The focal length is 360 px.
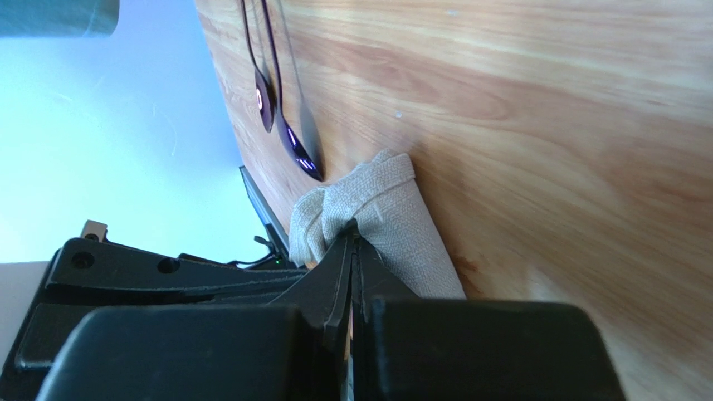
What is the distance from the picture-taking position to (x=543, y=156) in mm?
83

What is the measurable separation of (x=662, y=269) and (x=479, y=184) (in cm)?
4.7

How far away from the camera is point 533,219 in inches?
3.62

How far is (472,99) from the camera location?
9.7 cm

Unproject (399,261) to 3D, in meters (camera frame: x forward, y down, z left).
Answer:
(0.120, 0.021, -0.016)

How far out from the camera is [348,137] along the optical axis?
0.184m

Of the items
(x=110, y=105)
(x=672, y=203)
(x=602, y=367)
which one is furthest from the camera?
(x=110, y=105)

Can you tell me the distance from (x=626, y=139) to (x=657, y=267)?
26 mm

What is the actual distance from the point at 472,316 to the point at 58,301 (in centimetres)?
17.2

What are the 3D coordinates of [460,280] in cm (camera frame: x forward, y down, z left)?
(13.3, 3.0, -4.1)

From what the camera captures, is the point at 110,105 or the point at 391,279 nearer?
the point at 391,279

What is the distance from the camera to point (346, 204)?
0.415ft

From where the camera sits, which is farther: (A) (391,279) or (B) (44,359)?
(B) (44,359)

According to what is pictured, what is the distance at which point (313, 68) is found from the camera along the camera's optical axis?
0.195m

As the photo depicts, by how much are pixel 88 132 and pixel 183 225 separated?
24.9 cm

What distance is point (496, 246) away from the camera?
10.9 cm

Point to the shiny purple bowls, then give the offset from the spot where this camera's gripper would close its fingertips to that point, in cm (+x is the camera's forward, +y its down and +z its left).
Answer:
(300, 150), offset (8.8, -4.9, 3.3)

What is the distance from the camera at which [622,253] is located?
0.241 ft
